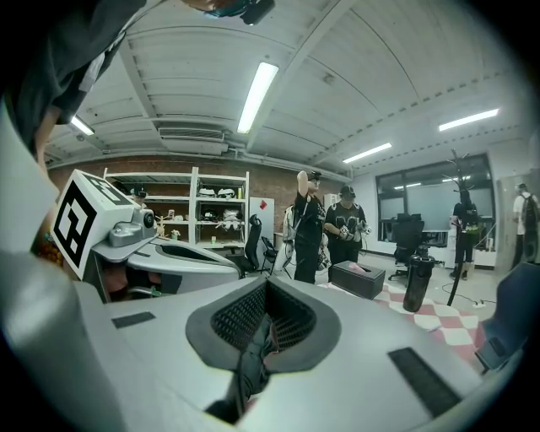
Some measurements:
Question: distance from camera to point (279, 173)? No need to be exact.
Answer: approximately 3.5 metres

Question: From the camera's viewpoint, is point (164, 183) closer in than point (362, 197)? Yes or no?
Answer: yes

Question: Please tell me whether point (267, 226) or point (289, 170) is farther from the camera.
Answer: point (289, 170)

Question: Which one is less deep in the scene, point (327, 144) or point (353, 115)?
Answer: point (353, 115)

